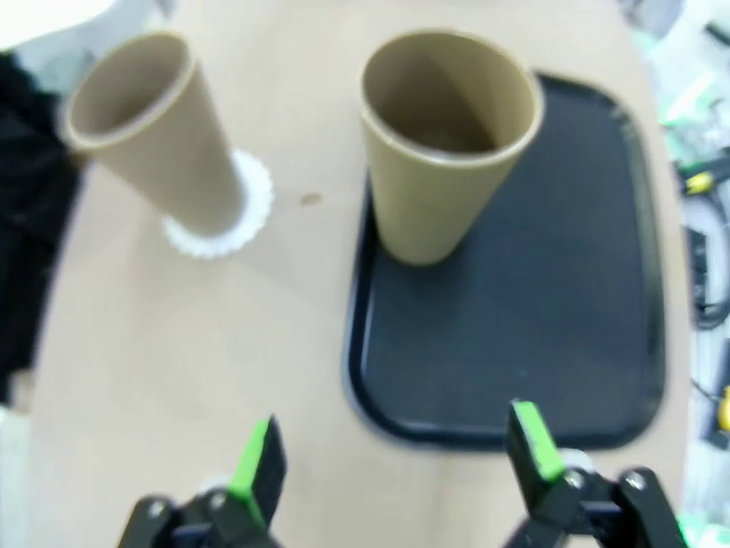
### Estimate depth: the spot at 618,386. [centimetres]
28.5

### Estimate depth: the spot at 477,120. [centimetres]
23.5

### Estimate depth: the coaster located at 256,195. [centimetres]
33.8

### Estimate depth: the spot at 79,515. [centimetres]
26.2

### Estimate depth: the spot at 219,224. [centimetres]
31.3

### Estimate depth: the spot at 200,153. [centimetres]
22.9

